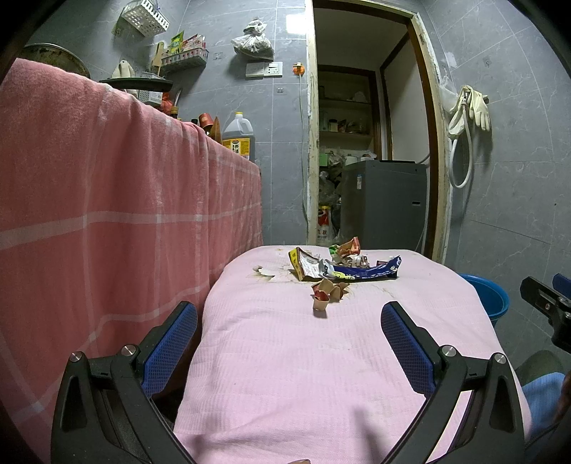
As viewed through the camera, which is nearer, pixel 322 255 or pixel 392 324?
pixel 392 324

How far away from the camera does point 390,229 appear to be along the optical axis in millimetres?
1316

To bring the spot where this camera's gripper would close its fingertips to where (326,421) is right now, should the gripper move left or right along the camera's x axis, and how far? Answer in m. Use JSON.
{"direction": "right", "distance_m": 0.029}

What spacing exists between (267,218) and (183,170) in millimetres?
703

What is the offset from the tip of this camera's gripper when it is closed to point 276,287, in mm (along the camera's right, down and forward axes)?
(-15, 34, 186)

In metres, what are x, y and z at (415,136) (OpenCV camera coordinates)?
(1.012, -0.824, 1.367)

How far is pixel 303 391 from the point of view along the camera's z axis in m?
0.149

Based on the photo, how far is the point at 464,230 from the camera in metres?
0.883

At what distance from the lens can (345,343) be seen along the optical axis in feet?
0.671

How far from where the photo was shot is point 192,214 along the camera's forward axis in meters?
0.283

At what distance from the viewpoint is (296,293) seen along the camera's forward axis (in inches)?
11.78

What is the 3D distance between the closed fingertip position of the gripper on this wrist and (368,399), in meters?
0.113

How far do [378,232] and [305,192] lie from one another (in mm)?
656

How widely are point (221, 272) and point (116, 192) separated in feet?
1.035

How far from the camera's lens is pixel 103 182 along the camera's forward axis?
128 mm

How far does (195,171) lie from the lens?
0.277 m

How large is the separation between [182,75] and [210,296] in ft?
3.708

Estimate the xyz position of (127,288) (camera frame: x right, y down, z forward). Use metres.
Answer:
(-0.155, 0.046, 0.169)

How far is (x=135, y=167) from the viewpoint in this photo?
0.155 m

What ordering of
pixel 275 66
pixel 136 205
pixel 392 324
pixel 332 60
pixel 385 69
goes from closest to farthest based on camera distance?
pixel 392 324, pixel 136 205, pixel 275 66, pixel 385 69, pixel 332 60

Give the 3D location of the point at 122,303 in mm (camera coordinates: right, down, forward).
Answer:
(-162, 61, 164)

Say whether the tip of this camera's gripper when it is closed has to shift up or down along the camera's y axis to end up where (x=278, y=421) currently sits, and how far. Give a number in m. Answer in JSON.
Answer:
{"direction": "down", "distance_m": 0.096}

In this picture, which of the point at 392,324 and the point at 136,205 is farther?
the point at 136,205

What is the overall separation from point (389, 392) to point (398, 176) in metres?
1.389

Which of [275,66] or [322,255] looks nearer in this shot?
[322,255]

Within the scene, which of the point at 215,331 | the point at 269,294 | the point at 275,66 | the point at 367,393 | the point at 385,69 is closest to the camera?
the point at 367,393

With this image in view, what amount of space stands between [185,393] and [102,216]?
16.8cm
